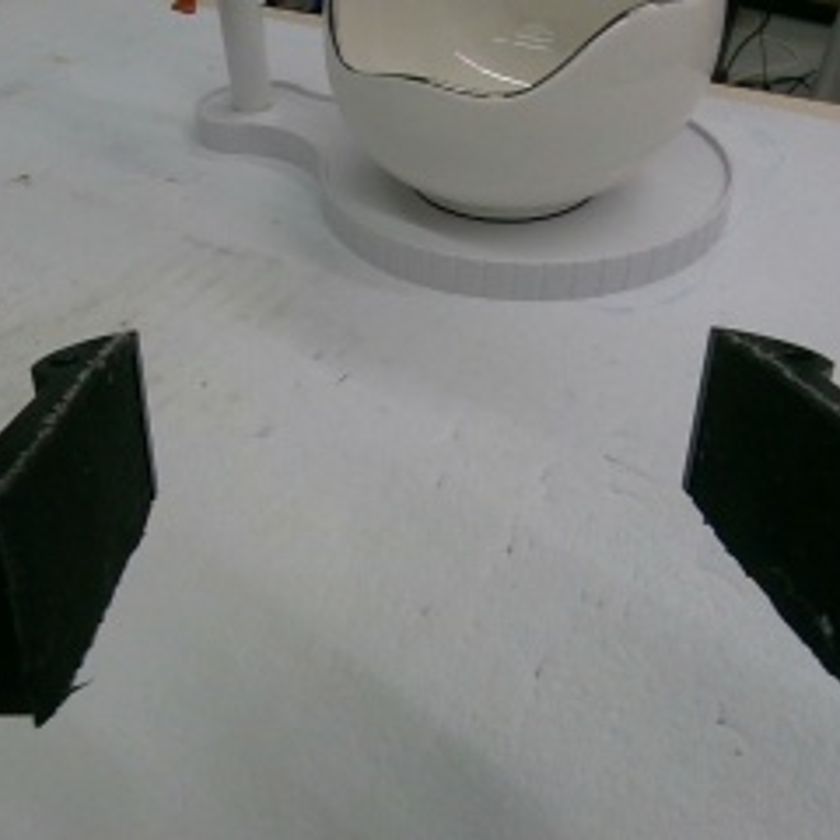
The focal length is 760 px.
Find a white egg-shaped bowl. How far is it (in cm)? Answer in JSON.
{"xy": [512, 99], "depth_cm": 22.4}
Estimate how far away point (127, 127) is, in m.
0.400
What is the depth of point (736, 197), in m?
0.314
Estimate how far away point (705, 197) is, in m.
0.292
